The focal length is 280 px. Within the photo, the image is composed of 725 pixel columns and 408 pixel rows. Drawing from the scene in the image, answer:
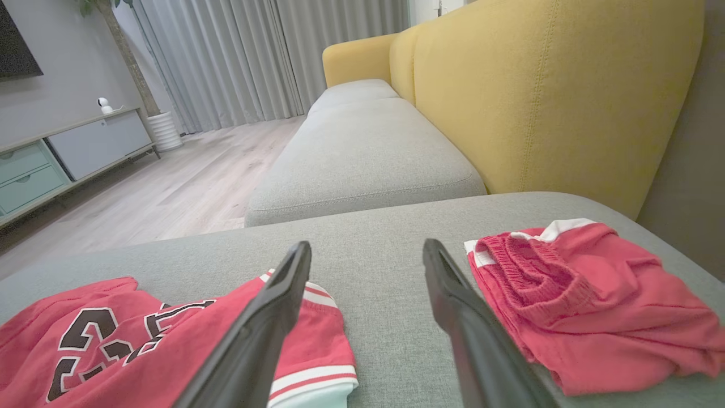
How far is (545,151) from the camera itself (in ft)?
1.67

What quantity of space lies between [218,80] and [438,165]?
145.73 inches

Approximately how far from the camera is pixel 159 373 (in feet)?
0.67

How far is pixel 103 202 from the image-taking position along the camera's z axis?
1868 millimetres

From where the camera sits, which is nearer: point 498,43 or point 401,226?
point 401,226

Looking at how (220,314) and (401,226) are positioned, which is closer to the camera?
(220,314)

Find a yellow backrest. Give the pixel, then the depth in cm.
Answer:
(538, 102), 47.3 cm

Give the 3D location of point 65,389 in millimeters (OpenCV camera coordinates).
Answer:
(-246, 135, 214)

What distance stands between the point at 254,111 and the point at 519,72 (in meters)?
3.68

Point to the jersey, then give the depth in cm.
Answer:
[114, 340], 23.9 cm

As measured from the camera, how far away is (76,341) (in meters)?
0.24

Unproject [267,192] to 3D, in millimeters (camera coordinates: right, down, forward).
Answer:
(-221, -77, 643)

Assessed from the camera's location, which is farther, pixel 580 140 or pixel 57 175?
pixel 57 175

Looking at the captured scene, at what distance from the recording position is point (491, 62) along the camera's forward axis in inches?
22.44

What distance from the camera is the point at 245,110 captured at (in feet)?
11.56

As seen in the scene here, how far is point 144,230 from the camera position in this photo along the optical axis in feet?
4.57

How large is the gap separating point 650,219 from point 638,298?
1.802ft

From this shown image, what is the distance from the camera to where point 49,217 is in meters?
1.80

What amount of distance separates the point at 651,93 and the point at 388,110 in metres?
0.82
